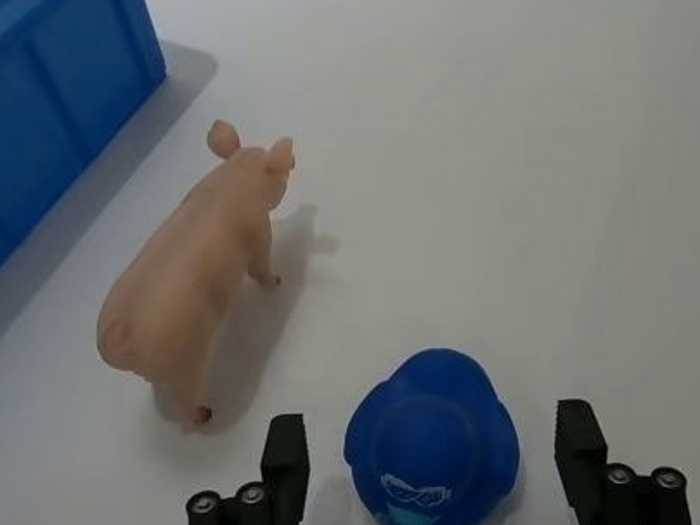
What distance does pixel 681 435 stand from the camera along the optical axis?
0.198 m

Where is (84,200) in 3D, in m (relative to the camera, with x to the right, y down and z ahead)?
(-0.104, -0.025, 0.278)

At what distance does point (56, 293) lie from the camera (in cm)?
25.1

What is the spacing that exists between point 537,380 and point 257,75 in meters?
0.193

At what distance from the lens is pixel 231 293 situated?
206mm

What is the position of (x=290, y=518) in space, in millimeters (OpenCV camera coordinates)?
(-12, 54, 146)

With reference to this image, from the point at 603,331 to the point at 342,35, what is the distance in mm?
197

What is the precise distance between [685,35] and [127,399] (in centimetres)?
29.5

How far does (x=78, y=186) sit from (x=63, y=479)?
12.3 centimetres

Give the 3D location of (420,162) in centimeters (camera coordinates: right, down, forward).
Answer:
(2.9, -4.1, 28.0)

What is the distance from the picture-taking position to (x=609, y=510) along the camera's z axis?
0.140 m

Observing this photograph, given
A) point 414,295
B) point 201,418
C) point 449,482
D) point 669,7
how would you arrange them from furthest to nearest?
point 669,7 > point 414,295 > point 201,418 > point 449,482

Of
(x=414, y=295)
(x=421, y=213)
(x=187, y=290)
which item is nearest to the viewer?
(x=187, y=290)

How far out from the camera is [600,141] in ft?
0.917

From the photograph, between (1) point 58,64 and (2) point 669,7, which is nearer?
(1) point 58,64

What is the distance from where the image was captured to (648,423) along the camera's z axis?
0.202 metres

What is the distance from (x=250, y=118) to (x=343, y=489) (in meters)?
0.170

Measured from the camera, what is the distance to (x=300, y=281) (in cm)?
24.6

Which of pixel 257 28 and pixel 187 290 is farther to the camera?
pixel 257 28

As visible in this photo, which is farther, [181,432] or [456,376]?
[181,432]

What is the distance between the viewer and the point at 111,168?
0.288 m

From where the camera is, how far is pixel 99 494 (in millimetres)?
204

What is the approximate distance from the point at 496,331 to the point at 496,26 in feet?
0.579
